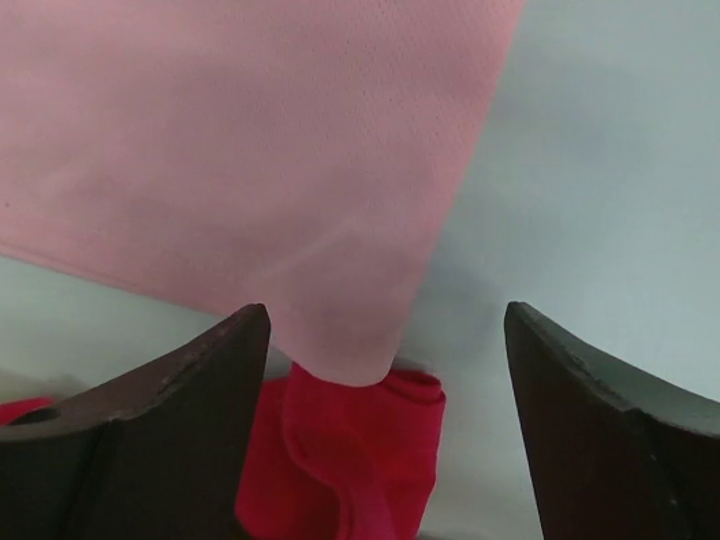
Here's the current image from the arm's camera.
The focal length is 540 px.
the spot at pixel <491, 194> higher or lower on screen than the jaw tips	higher
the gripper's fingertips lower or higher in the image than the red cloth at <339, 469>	higher
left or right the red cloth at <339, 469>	left
